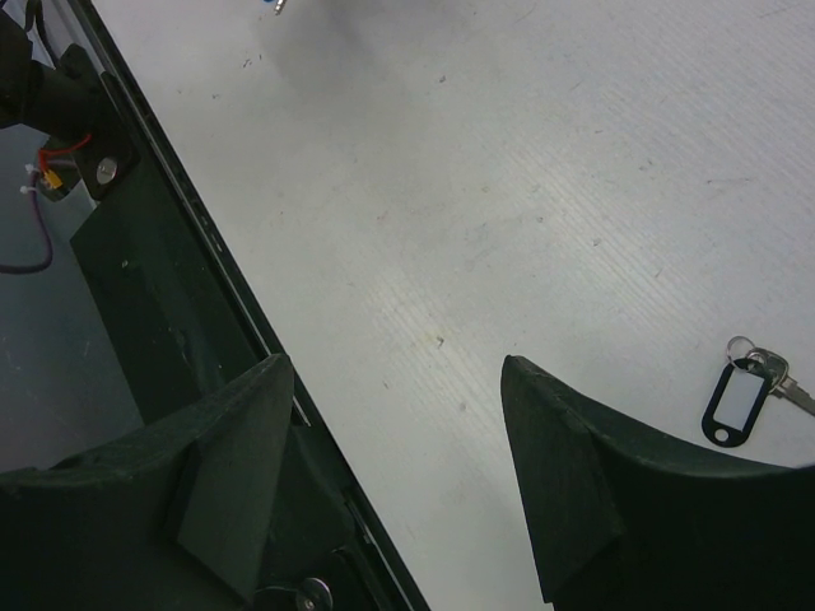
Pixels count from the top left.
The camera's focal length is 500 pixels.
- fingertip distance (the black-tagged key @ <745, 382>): 8.5in
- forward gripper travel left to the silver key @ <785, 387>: 1.9in
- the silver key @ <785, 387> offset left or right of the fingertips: Right 7.8in
